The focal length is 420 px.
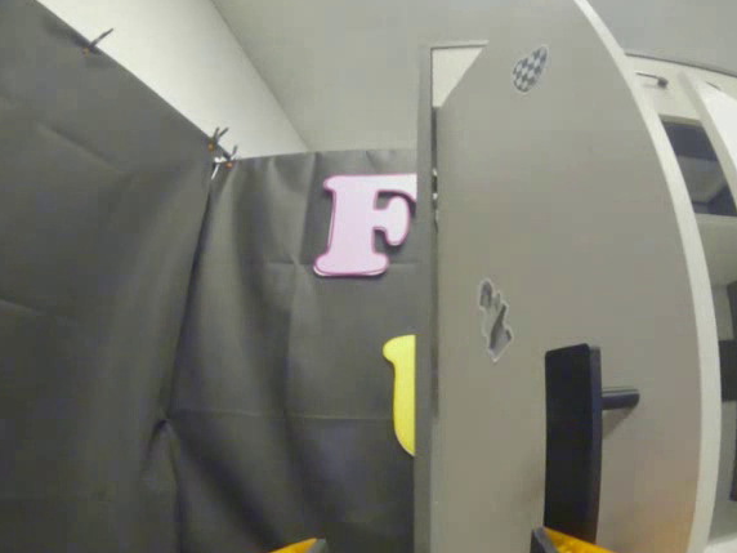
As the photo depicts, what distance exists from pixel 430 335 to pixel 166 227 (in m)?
0.863

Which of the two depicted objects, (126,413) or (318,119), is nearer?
(126,413)

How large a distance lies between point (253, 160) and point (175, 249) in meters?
0.407

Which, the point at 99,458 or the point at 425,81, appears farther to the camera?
the point at 99,458

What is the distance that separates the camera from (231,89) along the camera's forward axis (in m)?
1.982

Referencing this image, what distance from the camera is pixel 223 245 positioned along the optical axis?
1055 millimetres

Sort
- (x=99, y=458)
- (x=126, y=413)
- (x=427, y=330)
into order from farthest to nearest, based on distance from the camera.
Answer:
(x=126, y=413) > (x=99, y=458) > (x=427, y=330)

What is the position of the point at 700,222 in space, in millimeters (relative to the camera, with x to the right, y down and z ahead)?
(396, -94, 382)

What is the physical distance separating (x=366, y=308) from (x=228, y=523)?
64.9 cm

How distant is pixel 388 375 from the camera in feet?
2.767

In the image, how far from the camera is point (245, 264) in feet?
3.352

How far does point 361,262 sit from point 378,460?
0.521m

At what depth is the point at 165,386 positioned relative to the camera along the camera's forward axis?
860 mm

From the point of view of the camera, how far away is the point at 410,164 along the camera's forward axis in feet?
3.806

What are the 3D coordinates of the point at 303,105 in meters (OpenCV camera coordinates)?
(-0.482, -1.360, 2.636)

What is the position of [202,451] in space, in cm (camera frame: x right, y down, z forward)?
(-38.8, 42.5, 79.7)

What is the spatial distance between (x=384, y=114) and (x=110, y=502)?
2.803 metres

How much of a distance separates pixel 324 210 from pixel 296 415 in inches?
23.46

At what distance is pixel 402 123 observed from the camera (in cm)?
275.5

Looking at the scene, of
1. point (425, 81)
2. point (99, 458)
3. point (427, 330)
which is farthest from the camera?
point (99, 458)

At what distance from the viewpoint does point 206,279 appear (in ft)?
3.306

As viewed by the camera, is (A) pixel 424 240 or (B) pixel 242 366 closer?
(A) pixel 424 240

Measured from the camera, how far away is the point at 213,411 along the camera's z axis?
0.840 metres
